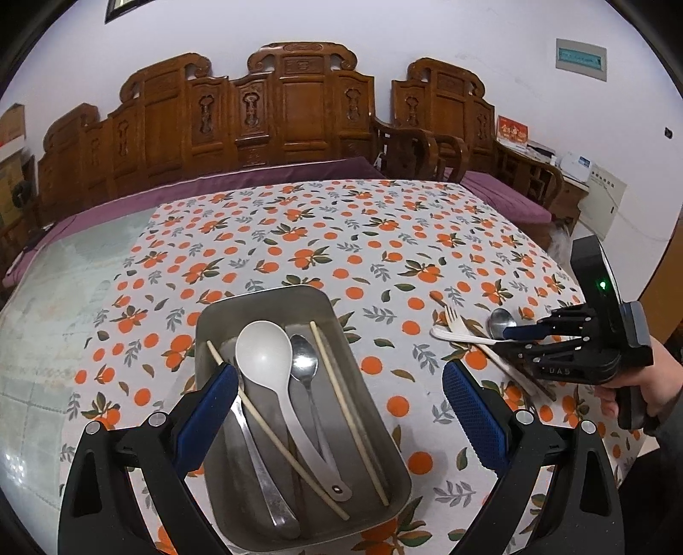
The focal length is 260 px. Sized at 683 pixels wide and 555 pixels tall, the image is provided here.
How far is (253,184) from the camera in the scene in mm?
906

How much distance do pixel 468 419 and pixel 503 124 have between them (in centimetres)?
185.0

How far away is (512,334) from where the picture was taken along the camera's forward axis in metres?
0.247

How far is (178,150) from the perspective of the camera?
0.943 m

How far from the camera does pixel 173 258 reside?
361 millimetres

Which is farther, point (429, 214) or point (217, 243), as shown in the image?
point (429, 214)

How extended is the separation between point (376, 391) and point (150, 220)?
579 mm

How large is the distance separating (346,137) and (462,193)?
0.732 meters

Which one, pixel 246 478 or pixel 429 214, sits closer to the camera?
pixel 246 478

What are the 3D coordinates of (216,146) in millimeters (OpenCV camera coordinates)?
(-579, -670, 990)

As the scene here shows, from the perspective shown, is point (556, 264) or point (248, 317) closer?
point (248, 317)

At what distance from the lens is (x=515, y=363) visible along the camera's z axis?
0.244 meters

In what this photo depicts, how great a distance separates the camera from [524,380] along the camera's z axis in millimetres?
227

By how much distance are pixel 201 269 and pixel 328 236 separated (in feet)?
0.674

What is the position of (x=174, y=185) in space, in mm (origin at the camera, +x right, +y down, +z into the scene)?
(-746, -469, 935)

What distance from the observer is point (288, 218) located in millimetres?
456

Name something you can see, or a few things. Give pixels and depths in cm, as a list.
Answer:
- white ladle spoon (265, 354): 22.2 cm
- carved wooden bench (255, 119): 98.1 cm
- metal tray (396, 460): 14.4 cm
- white cloth (341, 238): 41.3 cm
- steel spoon (304, 363): 22.5 cm

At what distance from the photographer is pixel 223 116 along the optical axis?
93.3 centimetres
